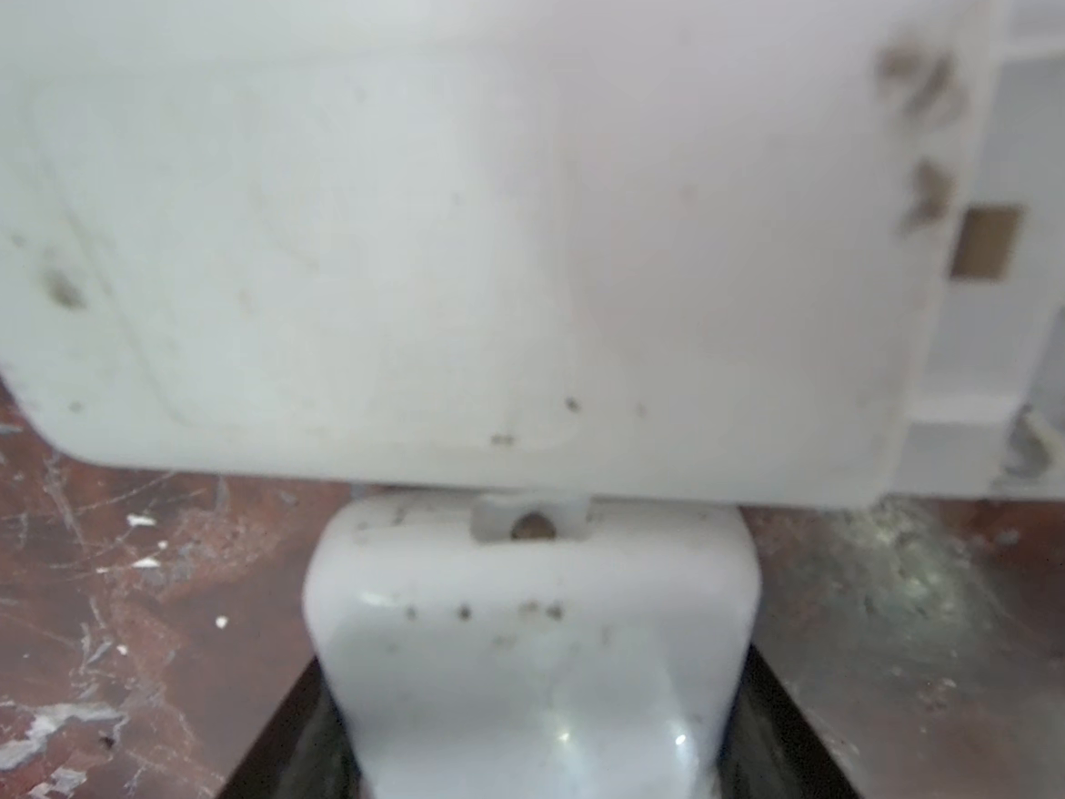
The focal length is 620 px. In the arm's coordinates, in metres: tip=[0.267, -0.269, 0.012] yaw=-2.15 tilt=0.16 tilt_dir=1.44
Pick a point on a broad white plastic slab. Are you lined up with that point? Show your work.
Broad white plastic slab: at (531, 672)
Spot straight below the gripper: (546, 682)
Gap right in the picture ≈ -0.001 m
Gap up in the picture ≈ 0.020 m
Picture right, in the arm's axes = (cos(yaw), sin(yaw)) = (cos(-2.15), sin(-2.15)) = (-0.547, -0.837)
Picture up, in the arm's axes = (-sin(yaw), cos(yaw)) = (0.837, -0.547)
Move = gap right × picture right + gap up × picture up = -0.001 × (-0.547, -0.837) + 0.020 × (0.837, -0.547) = (0.017, -0.010) m
Target = tip + move = (0.267, -0.269) + (0.017, -0.010) = (0.284, -0.279) m
Length of the move = √(0.017² + (-0.010)²) = 0.01972 m
Lined up (within 0.02 m)? 0.01972 < 0.02, so yes
